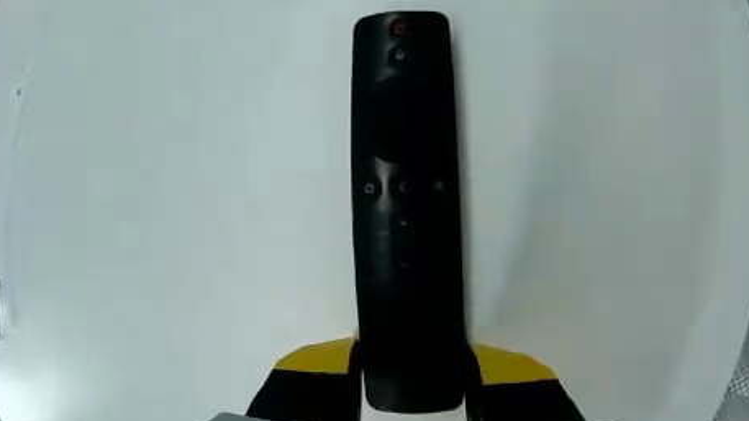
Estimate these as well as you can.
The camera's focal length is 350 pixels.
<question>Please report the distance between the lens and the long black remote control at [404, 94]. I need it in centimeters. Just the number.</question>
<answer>11.2</answer>
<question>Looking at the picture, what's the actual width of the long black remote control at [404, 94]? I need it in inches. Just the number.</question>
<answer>1.4</answer>
